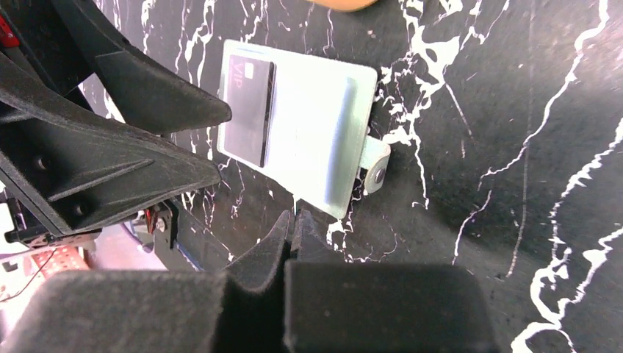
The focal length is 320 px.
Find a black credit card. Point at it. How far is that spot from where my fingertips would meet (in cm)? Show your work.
Where the fingertips would meet: at (295, 217), depth ~ 14.9 cm
Black credit card: at (250, 84), depth ~ 25.7 cm
Forward = object depth - fingertip depth = 25.7 - 14.9 = 10.8 cm
Right of the fingertips ~ -4.2 cm
Down from the fingertips ~ -9.4 cm
Straight-line distance = sqrt(forward**2 + right**2 + down**2) = sqrt(10.8**2 + (-4.2)**2 + (-9.4)**2) = 14.9 cm
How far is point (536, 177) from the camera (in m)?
0.155
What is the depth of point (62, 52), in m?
0.183
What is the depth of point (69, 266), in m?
0.735
